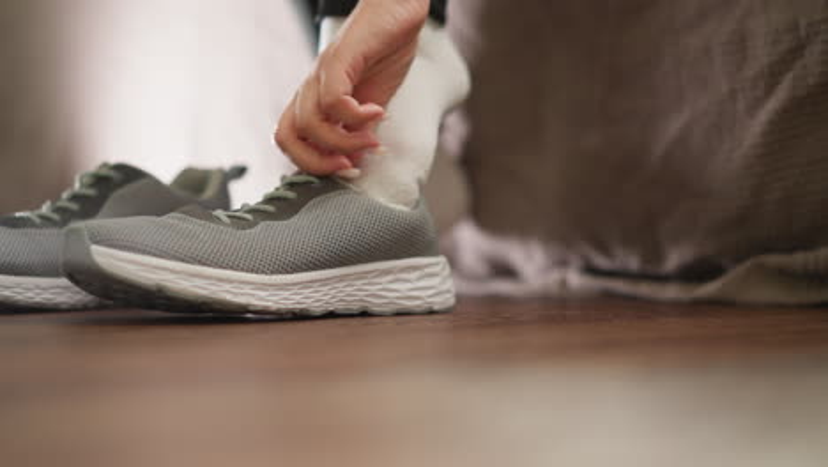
Prompt: Can you estimate how wide the gray sneaker near (269,257) actually is?
Response: About 8.5 cm across.

Prompt: Quick question, how long is the sneaker white rubber sole near (262,290)?
Response: I make the sneaker white rubber sole near (262,290) about 26.7 cm.

Prompt: wondering how long the mesh shoe upper near (278,236) is
Response: close to 24.3 cm

Prompt: how long the gray sneaker near (269,257) in real life
Response: My estimate is 26.7 cm.

